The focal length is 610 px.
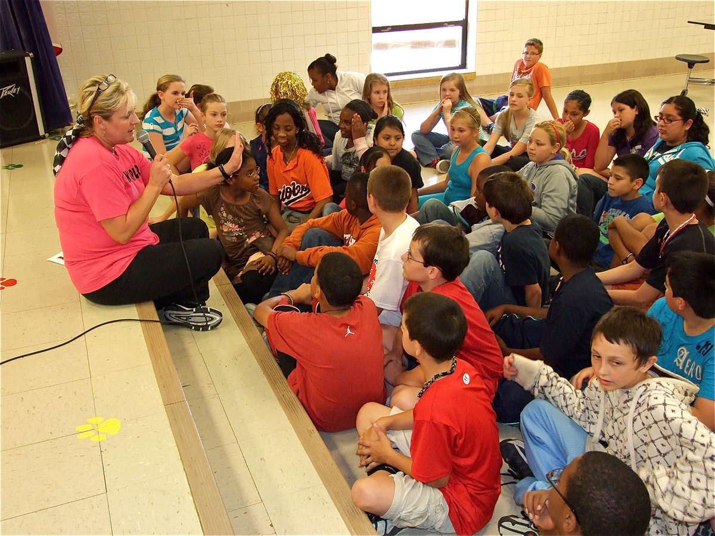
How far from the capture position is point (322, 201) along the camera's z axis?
12.2 feet

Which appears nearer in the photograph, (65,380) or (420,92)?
(65,380)

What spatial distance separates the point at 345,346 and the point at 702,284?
1210 millimetres

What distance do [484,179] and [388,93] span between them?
75.4 inches

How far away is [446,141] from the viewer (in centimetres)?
561

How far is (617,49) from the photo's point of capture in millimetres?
8594

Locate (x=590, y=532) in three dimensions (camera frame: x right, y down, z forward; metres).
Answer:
(0.57, 0.65, 1.49)

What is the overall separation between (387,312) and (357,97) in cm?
318

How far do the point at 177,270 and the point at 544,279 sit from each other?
5.58 ft

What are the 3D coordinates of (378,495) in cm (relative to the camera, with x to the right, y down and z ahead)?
(7, 71, 190)

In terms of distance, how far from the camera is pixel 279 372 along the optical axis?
259 centimetres

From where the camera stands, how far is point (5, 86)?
546 centimetres

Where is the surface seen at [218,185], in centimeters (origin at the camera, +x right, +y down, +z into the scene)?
(-76, -45, 334)

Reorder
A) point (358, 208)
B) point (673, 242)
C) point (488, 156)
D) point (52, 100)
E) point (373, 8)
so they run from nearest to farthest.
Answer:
point (673, 242)
point (358, 208)
point (488, 156)
point (52, 100)
point (373, 8)

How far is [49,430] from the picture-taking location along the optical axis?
81.4 inches

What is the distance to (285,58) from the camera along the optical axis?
7.15 m

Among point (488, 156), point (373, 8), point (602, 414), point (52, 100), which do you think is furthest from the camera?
point (373, 8)

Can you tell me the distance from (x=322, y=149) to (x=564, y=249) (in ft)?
5.97

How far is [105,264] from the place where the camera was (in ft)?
8.76

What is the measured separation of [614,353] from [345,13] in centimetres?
635

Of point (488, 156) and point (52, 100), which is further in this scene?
point (52, 100)

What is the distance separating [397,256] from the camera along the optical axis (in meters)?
2.62

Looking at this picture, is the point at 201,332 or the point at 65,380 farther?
the point at 201,332
